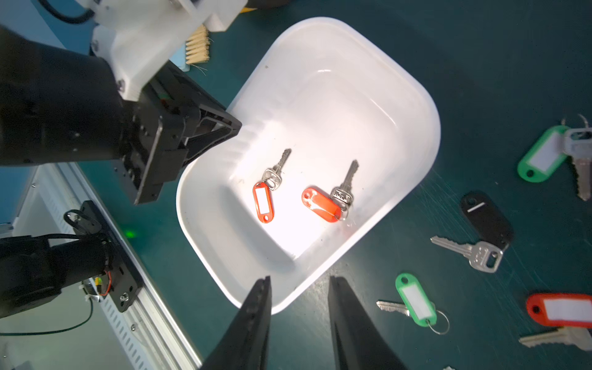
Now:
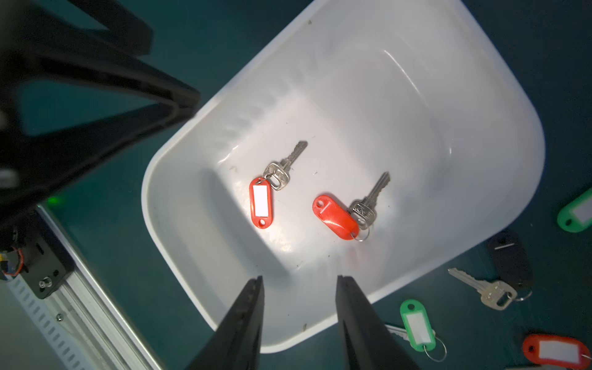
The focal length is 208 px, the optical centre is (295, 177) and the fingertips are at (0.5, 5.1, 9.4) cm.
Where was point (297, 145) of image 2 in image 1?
[284, 153]
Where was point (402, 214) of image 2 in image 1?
[374, 192]
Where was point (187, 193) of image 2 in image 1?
[208, 202]
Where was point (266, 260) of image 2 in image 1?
[274, 252]
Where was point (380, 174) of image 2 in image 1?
[350, 162]
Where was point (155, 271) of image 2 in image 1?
[197, 277]
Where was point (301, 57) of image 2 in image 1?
[272, 90]
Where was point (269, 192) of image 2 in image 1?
[267, 192]
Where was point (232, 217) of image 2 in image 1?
[244, 219]
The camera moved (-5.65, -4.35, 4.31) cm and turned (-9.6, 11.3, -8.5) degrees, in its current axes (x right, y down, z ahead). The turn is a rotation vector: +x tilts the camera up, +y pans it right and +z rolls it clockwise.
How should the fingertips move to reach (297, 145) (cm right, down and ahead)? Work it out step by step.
In image 1: (284, 153)
Lens distortion: small
With the camera's turn undone = (284, 153) rotated by (9.6, -11.3, 8.5) degrees = (247, 111)
Parallax in x = 247 − 297 = -50 px
Pixels from centre = 247 − 295 = -48 px
Depth = (focal length × move right − pixels from centre × move ahead) / parallax = (208 × (-5.65) − (-48) × 4.31) / (-50) = (-1175.2 − (-206.88)) / (-50) = -968.32 / (-50) = 19.4 cm
Right of the camera ≈ 0.2 cm
Down from the camera ≈ -2.8 cm
Offset = (right, down, depth) − fingertips = (0.2, -2.8, 19.4) − (0.5, 5.1, 9.4) = (-0.3, -7.9, 10.0) cm
Between the fingers? no
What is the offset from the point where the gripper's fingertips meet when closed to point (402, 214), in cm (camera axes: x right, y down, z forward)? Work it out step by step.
In image 1: (374, 192)
Lens distortion: small
With the camera's turn undone = (374, 192) rotated by (9.6, -11.3, 8.5) degrees = (329, 165)
Parallax in x = 329 − 402 = -73 px
Pixels from centre = 329 − 295 = 34 px
Depth = (focal length × move right − pixels from centre × move ahead) / parallax = (208 × (-5.65) − 34 × 4.31) / (-73) = (-1175.2 − 146.54) / (-73) = -1321.74 / (-73) = 18.1 cm
Right of the camera = (x − centre x) × depth / focal length = (402 − 295) × 18.1 / 208 = 9.3 cm
Down from the camera = (y − centre y) × depth / focal length = (214 − 177) × 18.1 / 208 = 3.2 cm
Offset = (right, down, depth) − fingertips = (9.3, 3.2, 18.1) − (0.5, 5.1, 9.4) = (8.8, -1.9, 8.7) cm
Between the fingers? no
